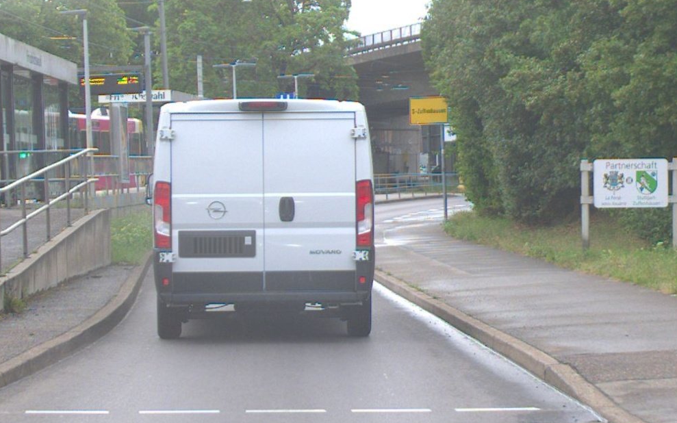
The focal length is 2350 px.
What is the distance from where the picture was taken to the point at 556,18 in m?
38.6

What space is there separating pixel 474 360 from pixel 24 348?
11.6ft

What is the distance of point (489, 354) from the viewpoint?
19.1 meters

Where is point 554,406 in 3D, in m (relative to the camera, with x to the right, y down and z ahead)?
(1.39, 1.25, 15.13)

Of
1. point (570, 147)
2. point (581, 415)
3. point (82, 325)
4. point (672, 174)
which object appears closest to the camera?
point (581, 415)

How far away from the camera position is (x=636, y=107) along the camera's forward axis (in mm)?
33557

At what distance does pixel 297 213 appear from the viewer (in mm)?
20656

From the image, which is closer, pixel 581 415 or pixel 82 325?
pixel 581 415

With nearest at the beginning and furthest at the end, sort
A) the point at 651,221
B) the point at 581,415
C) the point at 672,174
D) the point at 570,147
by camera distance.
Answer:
the point at 581,415 < the point at 672,174 < the point at 651,221 < the point at 570,147

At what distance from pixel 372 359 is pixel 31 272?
20.2 feet

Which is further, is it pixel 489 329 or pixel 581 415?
pixel 489 329

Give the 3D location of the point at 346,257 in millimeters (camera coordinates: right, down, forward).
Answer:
(70, 403, 20680)

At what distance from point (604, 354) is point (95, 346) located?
15.6 ft

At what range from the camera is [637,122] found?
3340 cm

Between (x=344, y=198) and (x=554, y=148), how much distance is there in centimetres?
2318

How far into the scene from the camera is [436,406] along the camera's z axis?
15.0 meters

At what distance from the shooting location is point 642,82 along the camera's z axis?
32.4m

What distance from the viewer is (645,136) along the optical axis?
3308cm

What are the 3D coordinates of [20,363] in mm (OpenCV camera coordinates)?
(-2327, 1104, 17102)

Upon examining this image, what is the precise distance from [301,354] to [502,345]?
71.2 inches

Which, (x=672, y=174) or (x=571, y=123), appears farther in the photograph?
(x=571, y=123)

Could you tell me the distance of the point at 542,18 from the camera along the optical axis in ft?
127

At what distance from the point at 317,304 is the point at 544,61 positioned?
14757 mm
